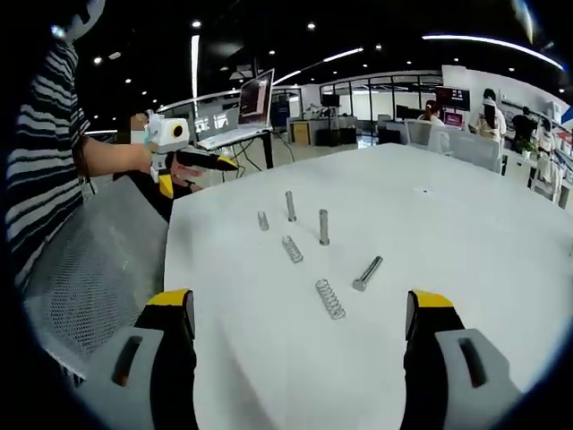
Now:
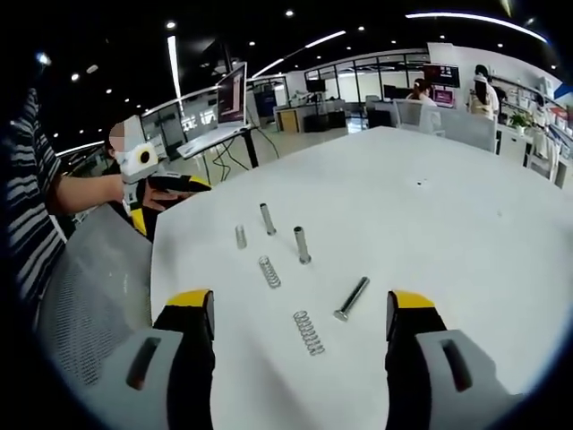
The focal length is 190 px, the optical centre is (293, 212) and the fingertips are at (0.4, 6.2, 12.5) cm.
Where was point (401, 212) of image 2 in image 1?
[410, 213]
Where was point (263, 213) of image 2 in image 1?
[288, 200]
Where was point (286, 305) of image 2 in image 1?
[308, 277]
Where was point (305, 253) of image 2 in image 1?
[325, 235]
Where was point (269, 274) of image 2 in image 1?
[292, 251]
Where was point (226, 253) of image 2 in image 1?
[249, 233]
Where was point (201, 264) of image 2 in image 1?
[224, 242]
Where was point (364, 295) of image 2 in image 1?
[378, 270]
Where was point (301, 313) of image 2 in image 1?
[322, 282]
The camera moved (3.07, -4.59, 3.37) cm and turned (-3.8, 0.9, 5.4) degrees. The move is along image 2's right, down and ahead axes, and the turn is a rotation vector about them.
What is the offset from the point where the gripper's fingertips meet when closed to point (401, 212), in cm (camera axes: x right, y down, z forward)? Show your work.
Same point in image 1: (410, 213)
Lens distortion: too large to triangulate
Depth by eye ≈ 30.4 cm
Right of the camera ≈ 19.5 cm
Down from the camera ≈ 0.1 cm
From the fingertips = (right, down, depth) - fingertips = (19.5, 0.1, 30.4) - (0.4, 6.2, 12.5) = (19.1, -6.1, 17.9) cm
Between the fingers? no
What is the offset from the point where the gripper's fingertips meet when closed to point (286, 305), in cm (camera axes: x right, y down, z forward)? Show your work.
Same point in image 1: (308, 277)
Lens distortion: too large to triangulate
Depth by eye ≈ 20.7 cm
Right of the camera ≈ -0.8 cm
Down from the camera ≈ 11.1 cm
From the fingertips = (right, down, depth) - fingertips = (-0.8, 11.1, 20.7) - (0.4, 6.2, 12.5) = (-1.2, 4.9, 8.2) cm
Between the fingers? no
